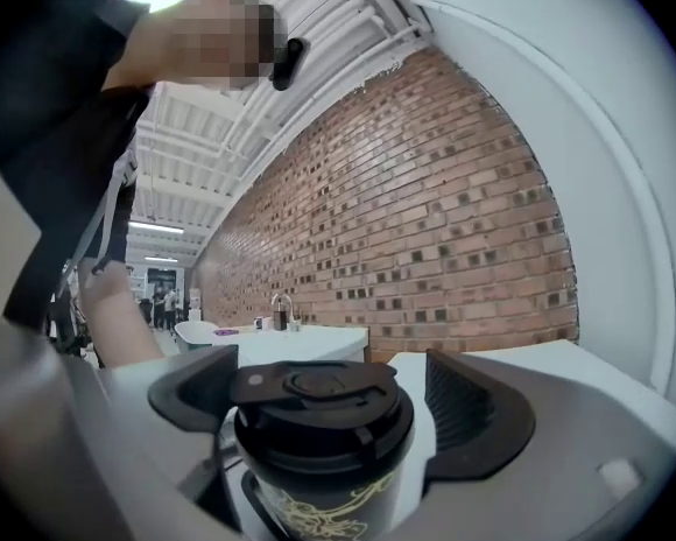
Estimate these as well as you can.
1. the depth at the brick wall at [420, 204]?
The camera is 692 mm from the brick wall at [420, 204].
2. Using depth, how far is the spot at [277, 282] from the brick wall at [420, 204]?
The distance is about 1117 mm.
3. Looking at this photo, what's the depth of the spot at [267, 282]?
Roughly 1458 mm.
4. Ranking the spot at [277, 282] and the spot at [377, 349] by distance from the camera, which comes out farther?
Farther: the spot at [277, 282]
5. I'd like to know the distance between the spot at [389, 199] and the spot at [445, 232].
302 mm or so.
